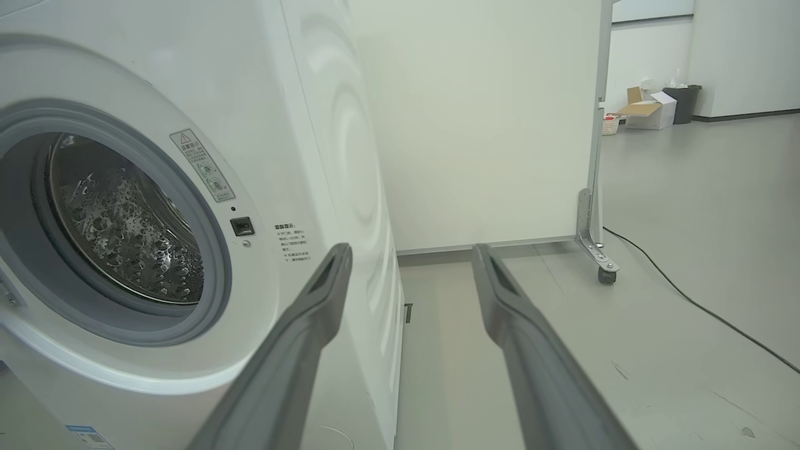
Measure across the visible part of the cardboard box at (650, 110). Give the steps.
Real span ≈ 41.2 cm
Endpoints: (625, 106), (674, 115)
Span in pixels = √((674 − 625)² + (115 − 106)²) = 50 px
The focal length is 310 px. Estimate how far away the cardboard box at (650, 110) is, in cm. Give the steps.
Distance = focal length × real span ÷ span in pixels = 310 × 41.2 ÷ 50 = 255.4 cm
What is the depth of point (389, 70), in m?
0.789
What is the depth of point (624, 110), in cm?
261.7
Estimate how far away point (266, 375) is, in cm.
6.2
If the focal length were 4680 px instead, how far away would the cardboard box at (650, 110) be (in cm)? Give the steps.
Distance = focal length × real span ÷ span in pixels = 4680 × 41.2 ÷ 50 = 3856.3 cm
